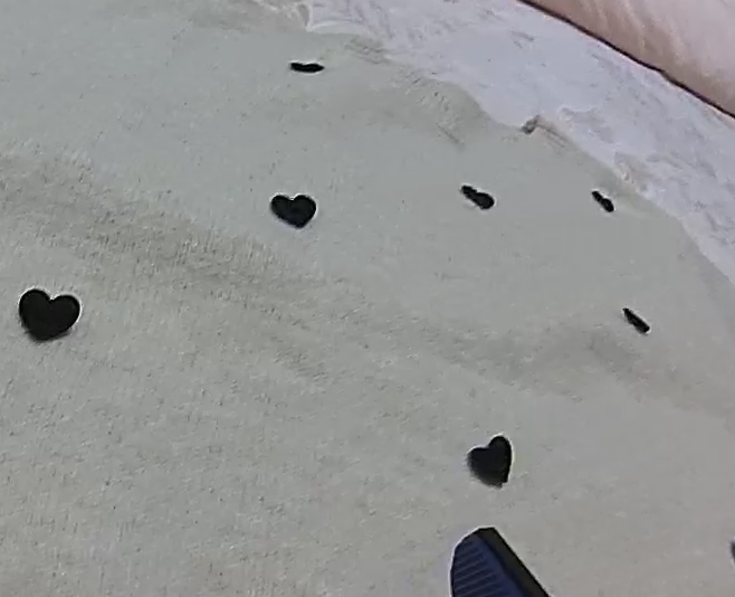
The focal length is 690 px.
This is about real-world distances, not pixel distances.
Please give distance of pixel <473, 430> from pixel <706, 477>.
roughly 15.9cm
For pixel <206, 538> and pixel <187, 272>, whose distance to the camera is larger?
pixel <187, 272>
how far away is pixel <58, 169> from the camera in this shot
roughly 24.1cm
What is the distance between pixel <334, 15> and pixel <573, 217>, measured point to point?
roughly 24.9cm
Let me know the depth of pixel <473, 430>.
roughly 25.2cm
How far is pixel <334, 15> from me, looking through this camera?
roughly 52.3cm
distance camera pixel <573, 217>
roughly 42.9cm
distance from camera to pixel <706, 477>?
roughly 31.7cm
